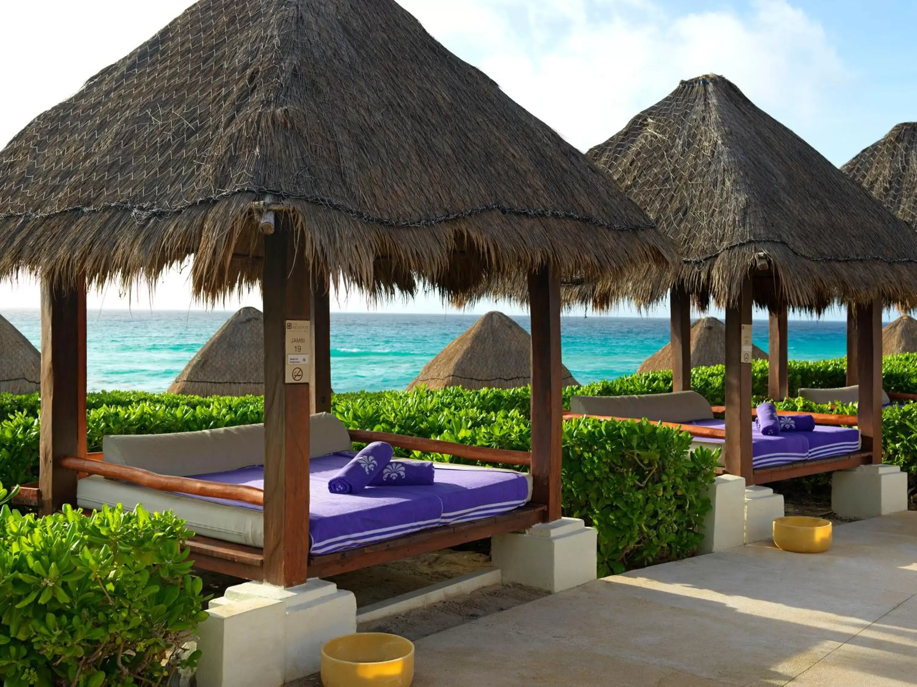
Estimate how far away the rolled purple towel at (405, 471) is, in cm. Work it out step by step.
Edges: (368, 484), (433, 482)
Real size ≈ 32.5 cm
Size in pixels = √((433 - 368)² + (484 - 482)²) = 65 px
Focal length ≈ 900 px
Distance = focal length · real size / size in pixels = 900 · 32.5 / 65 = 450.0 cm
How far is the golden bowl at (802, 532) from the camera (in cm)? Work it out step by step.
Edges: (772, 534), (832, 535)
Real size ≈ 38.8 cm
Size in pixels = √((832 - 772)² + (535 - 534)²) = 60 px
Distance = focal length · real size / size in pixels = 900 · 38.8 / 60 = 582.0 cm
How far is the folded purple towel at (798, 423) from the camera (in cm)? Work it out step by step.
Edges: (779, 423), (815, 422)
Real size ≈ 28.3 cm
Size in pixels = √((815 - 779)² + (423 - 422)²) = 36 px
Distance = focal length · real size / size in pixels = 900 · 28.3 / 36 = 707.5 cm
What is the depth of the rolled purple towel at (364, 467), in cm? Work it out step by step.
Edges: (336, 493), (389, 444)
Real size ≈ 34.6 cm
Size in pixels = √((389 - 336)² + (493 - 444)²) = 72 px
Distance = focal length · real size / size in pixels = 900 · 34.6 / 72 = 432.5 cm
